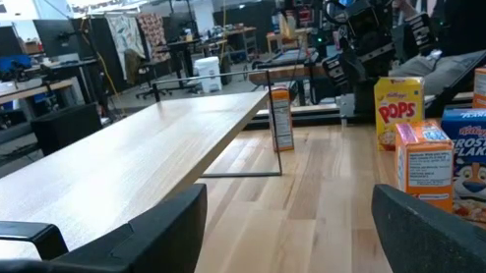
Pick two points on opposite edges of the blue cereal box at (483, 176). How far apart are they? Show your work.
Real span ≈ 12.4 cm
Endpoints: (483, 109), (483, 221)
Apparent span = 221 − 109 = 112 px
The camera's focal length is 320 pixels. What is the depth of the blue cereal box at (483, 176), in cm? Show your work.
Depth = focal length × real span / apparent span = 320 × 12.4 / 112 = 35.4 cm
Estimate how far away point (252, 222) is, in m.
0.43
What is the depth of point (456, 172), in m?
0.34
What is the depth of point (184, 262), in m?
0.09
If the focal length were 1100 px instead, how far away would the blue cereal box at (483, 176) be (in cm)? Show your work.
Depth = focal length × real span / apparent span = 1100 × 12.4 / 112 = 121.8 cm
